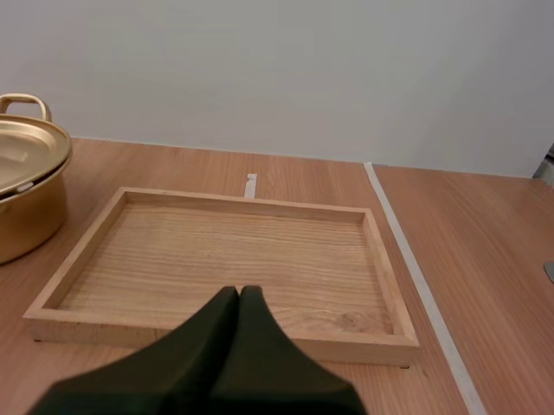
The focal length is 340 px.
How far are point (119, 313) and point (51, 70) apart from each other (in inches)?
13.74

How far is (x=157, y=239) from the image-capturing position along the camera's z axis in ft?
1.01

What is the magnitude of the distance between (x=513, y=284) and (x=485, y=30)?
0.29 m

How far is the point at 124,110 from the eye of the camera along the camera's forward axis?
44.5cm

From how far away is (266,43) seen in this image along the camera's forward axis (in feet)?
1.30

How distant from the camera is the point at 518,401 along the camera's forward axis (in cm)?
22.2

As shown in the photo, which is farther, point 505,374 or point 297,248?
point 297,248

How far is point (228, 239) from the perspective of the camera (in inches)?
12.49

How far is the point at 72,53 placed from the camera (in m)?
0.40

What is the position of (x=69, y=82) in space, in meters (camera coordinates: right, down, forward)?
(-0.267, -0.164, 0.424)

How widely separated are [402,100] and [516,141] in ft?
0.60

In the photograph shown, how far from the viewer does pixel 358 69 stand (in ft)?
1.35

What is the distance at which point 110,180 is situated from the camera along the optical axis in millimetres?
391

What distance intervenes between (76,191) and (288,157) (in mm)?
269

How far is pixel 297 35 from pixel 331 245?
0.822ft

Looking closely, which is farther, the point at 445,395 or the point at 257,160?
the point at 257,160

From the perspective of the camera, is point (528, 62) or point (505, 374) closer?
point (505, 374)

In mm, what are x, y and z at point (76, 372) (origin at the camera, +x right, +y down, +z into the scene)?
(-129, 103, 211)

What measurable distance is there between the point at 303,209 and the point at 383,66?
0.703ft

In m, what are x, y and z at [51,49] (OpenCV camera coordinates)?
(-0.275, -0.195, 0.401)

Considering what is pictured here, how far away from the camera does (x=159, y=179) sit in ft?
1.32

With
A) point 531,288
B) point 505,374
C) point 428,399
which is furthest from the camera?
point 531,288

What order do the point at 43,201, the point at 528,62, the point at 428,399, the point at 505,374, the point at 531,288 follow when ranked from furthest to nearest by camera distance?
the point at 528,62, the point at 531,288, the point at 43,201, the point at 505,374, the point at 428,399
